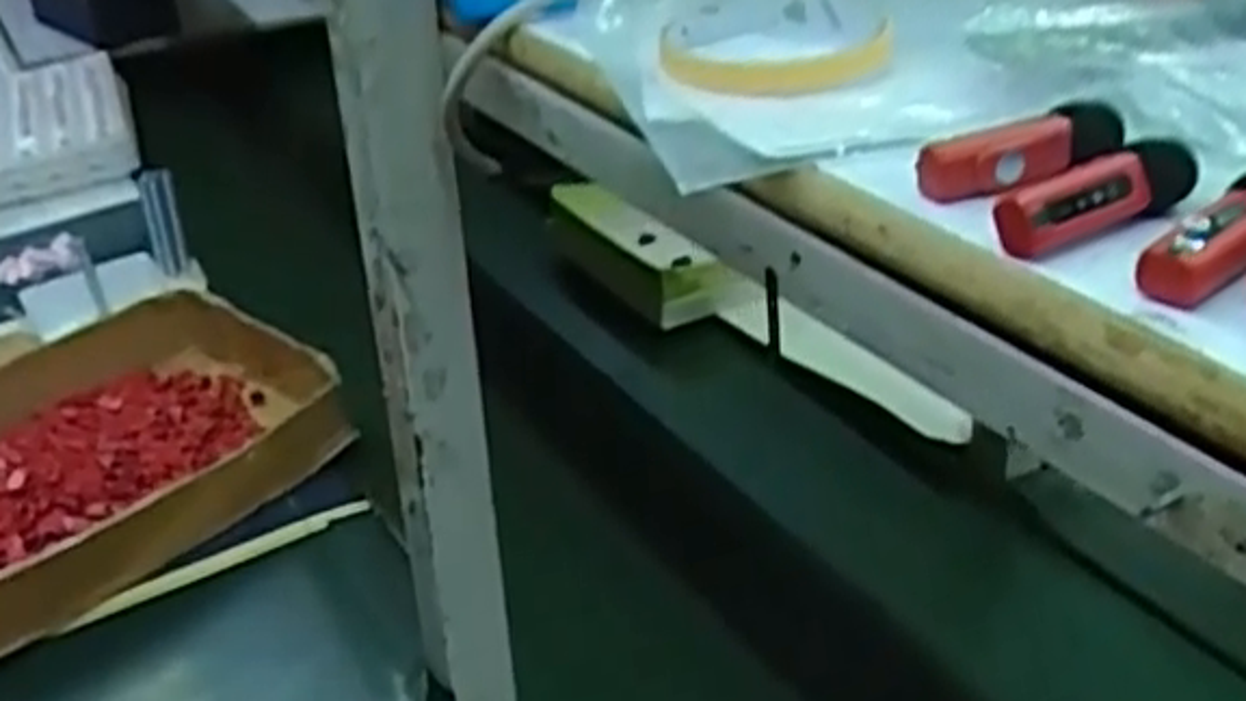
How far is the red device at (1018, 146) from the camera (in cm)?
35.8
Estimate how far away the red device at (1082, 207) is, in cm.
32.7
